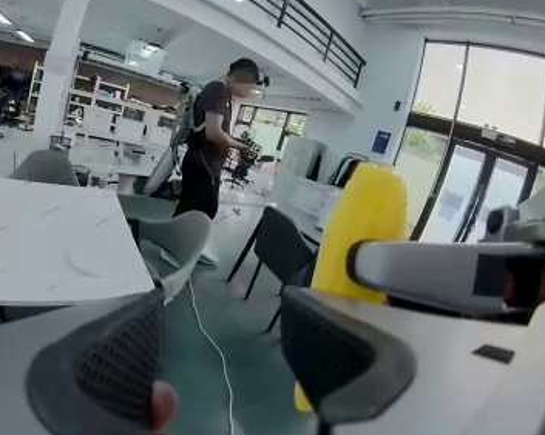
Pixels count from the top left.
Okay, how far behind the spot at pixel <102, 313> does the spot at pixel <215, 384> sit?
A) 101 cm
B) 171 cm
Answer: A
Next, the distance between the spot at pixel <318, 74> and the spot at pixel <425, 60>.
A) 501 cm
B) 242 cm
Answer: B
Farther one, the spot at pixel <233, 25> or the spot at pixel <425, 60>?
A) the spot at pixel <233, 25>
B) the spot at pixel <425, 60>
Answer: B
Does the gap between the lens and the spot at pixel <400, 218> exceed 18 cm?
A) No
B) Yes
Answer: A
